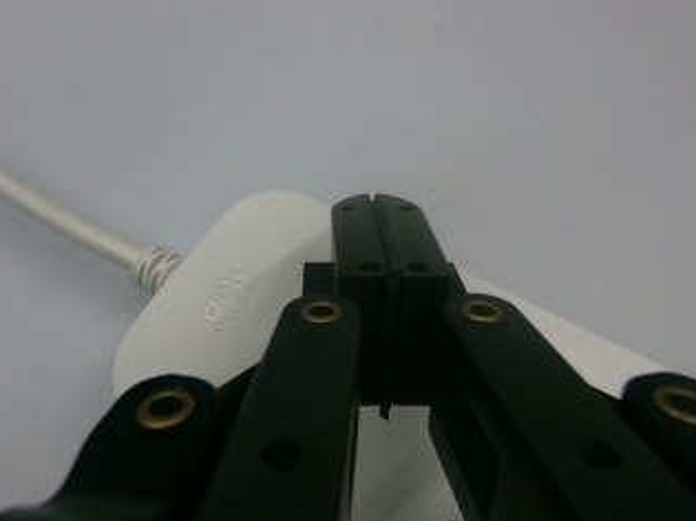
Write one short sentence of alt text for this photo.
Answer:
A black robot gripper with closed jaws is above a white deli power strip on a pale surface.
Which is the more faraway one, the surface at 447,36 or the strip at 226,294?
Answer:
the surface at 447,36
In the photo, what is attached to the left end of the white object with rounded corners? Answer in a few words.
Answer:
a white cable
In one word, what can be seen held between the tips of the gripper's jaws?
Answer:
Nothing
